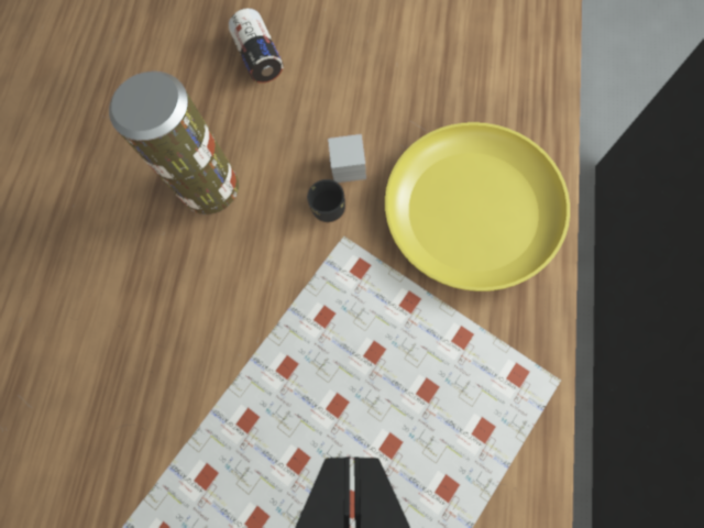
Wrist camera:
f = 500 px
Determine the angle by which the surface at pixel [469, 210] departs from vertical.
90 deg
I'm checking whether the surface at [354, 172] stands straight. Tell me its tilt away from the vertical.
0 deg
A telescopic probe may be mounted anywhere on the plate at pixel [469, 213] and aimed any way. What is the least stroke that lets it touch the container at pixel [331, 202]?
0.034 metres
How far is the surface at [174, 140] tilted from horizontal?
90 deg
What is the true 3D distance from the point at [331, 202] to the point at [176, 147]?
0.145 metres
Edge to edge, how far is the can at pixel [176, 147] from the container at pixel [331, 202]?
0.067 metres
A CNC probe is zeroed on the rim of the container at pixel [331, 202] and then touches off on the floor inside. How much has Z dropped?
0.019 metres
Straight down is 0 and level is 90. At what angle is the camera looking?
17 deg
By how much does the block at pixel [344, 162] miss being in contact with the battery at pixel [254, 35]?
0.099 metres
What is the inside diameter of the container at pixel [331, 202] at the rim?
0.029 metres
